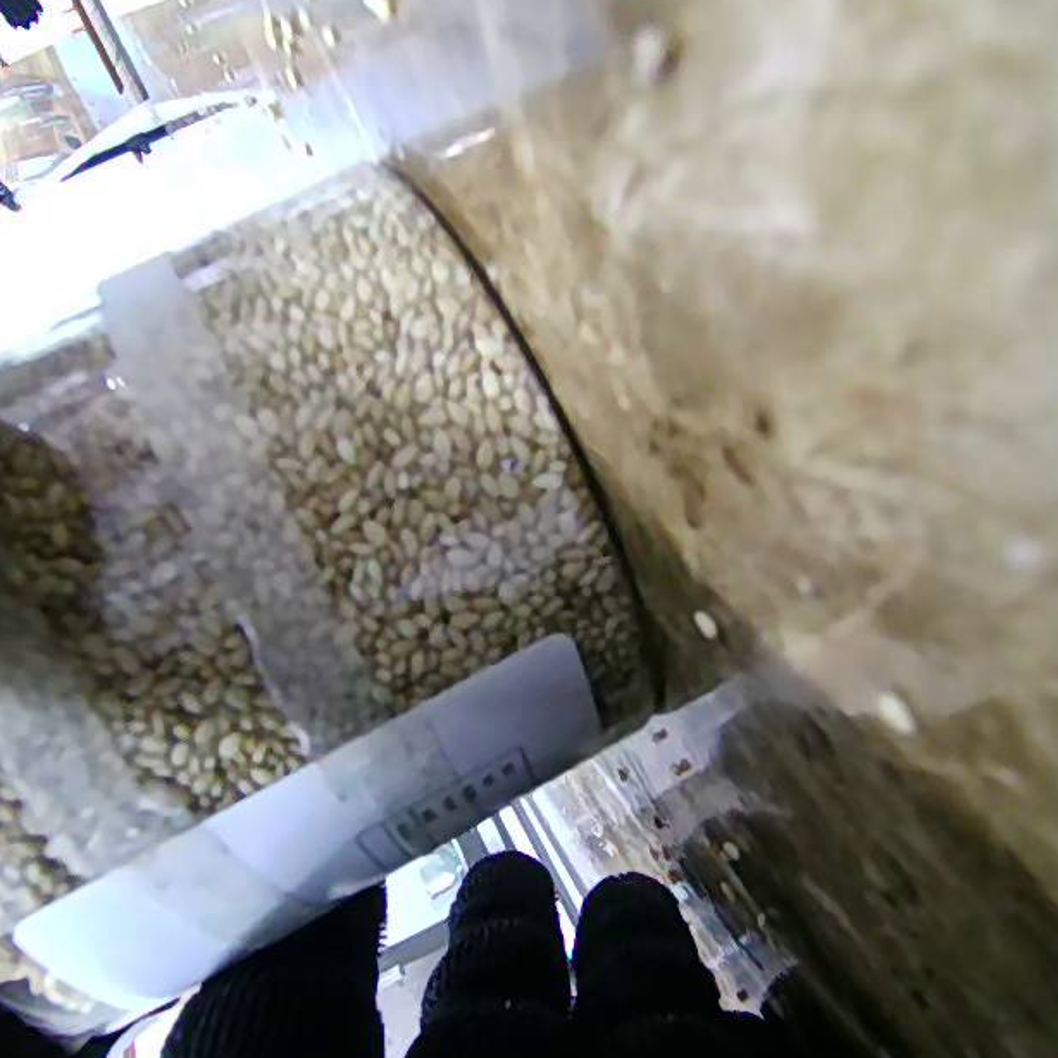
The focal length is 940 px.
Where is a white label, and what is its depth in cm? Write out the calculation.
Location: (319, 827)
Edge pixels: (59, 977), (590, 692)
Size in pixels = sqrt((590 - 59)**2 + (977 - 692)**2) = 603 px
Actual size ~ 5.8 cm
Depth = focal length * actual size / size in pixels = 940 * 5.8 / 603 = 9.0 cm
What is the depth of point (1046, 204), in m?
0.032
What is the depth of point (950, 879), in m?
0.062
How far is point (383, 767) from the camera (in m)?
0.089
